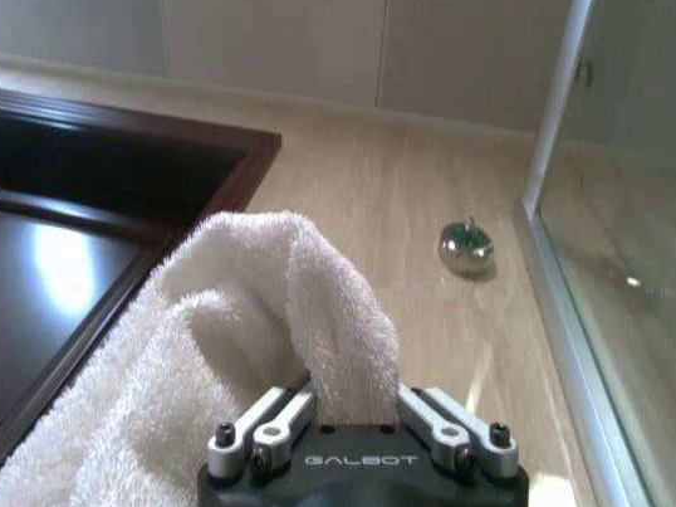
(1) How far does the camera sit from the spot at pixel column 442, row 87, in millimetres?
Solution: 1051 mm
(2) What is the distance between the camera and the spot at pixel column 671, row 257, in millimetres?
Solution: 460 mm
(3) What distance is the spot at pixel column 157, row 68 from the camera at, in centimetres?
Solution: 116.9 cm
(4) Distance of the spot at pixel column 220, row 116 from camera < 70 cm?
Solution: No
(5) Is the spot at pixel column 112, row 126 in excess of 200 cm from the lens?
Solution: No
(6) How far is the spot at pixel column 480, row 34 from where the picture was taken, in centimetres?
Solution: 98.8 cm
